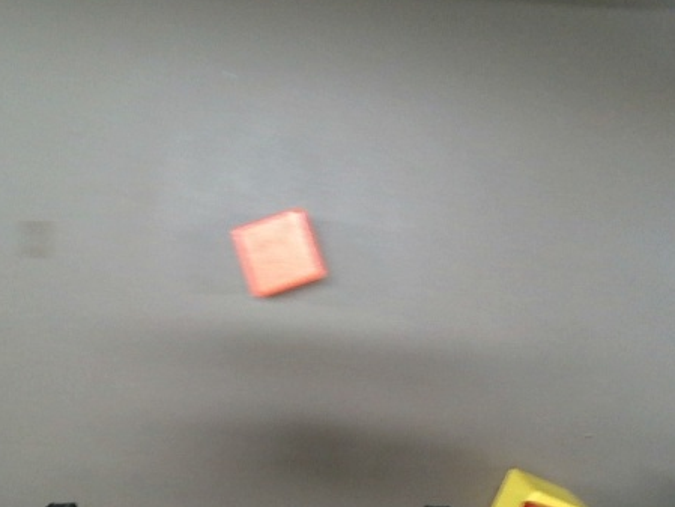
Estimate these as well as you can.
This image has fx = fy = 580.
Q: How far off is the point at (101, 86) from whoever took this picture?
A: Maybe 43.3 centimetres.
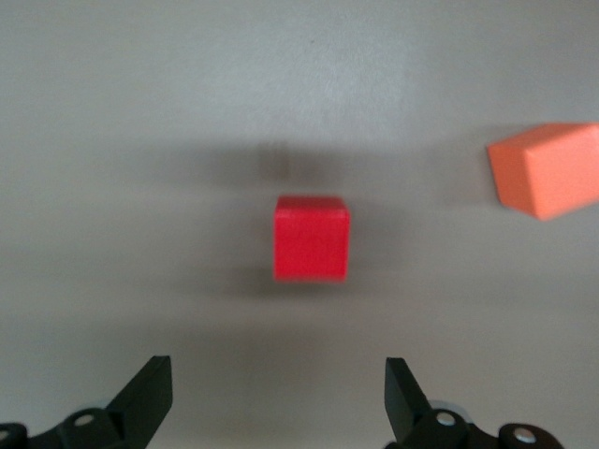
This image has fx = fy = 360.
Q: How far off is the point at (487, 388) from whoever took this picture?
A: Maybe 34.5 centimetres.
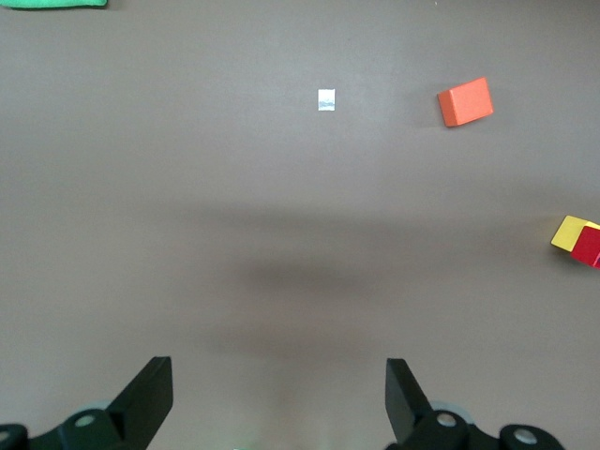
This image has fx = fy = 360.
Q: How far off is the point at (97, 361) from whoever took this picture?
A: Maybe 65.3 centimetres.
